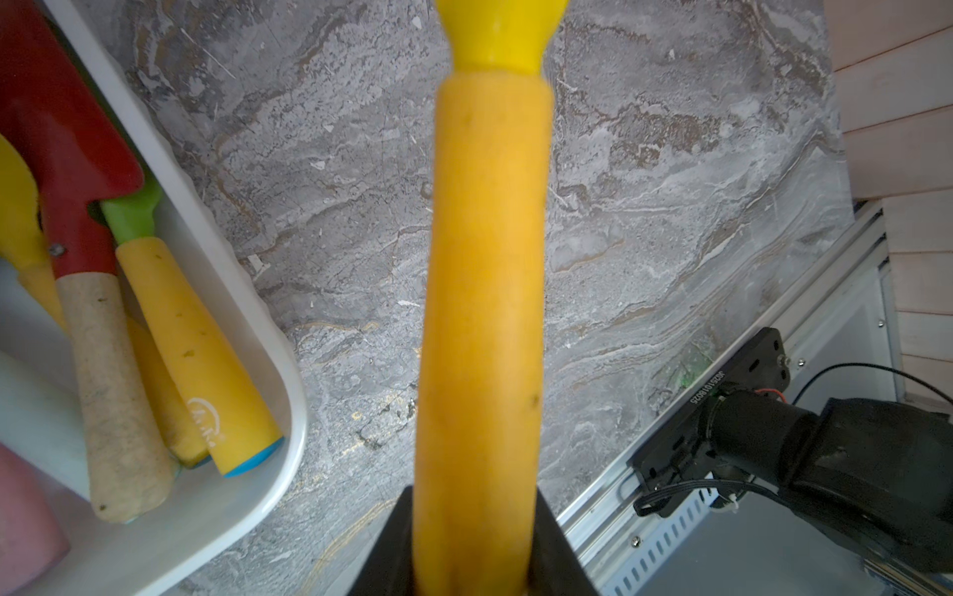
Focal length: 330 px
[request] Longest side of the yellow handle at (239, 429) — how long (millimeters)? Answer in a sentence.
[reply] Judging from the image, the yellow handle at (239, 429) is about 99 millimeters long.
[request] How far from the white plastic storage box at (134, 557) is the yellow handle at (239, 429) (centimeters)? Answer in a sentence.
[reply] The actual distance between the yellow handle at (239, 429) and the white plastic storage box at (134, 557) is close to 6.4 centimeters.
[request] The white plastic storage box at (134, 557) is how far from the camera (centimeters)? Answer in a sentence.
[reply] From the lens, the white plastic storage box at (134, 557) is about 13.4 centimeters away.
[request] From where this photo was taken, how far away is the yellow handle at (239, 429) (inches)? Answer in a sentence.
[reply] From the lens, the yellow handle at (239, 429) is about 5.4 inches away.
